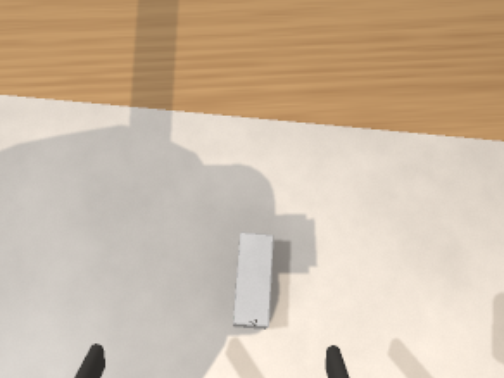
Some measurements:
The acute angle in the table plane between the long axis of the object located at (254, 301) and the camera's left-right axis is 86 degrees.
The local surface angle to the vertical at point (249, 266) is 90 degrees.
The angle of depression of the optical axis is 68 degrees.
